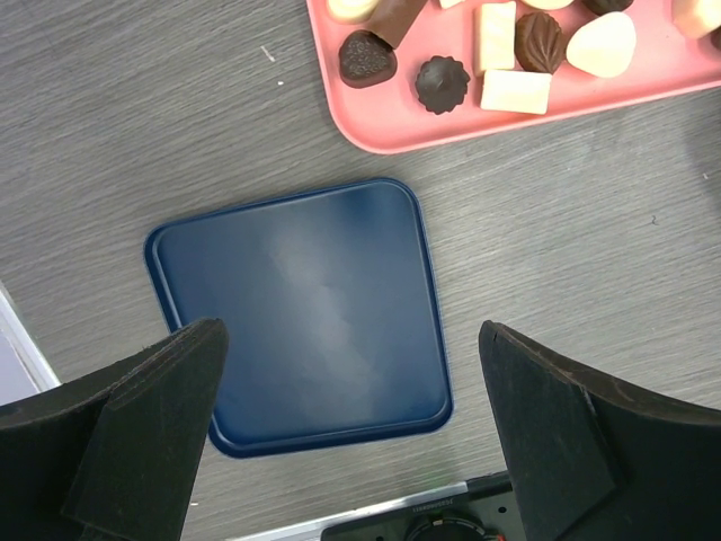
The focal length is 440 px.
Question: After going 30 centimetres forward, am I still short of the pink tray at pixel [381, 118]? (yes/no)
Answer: No

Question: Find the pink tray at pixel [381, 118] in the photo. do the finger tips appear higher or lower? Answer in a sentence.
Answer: In the photo, the finger tips appear lower than the pink tray at pixel [381, 118].

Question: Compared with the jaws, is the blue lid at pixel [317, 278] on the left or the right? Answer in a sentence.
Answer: The lateral correction needed for the blue lid is to the left.

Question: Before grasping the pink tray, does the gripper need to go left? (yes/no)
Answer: No

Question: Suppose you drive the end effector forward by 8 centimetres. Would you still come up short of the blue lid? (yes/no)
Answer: Yes

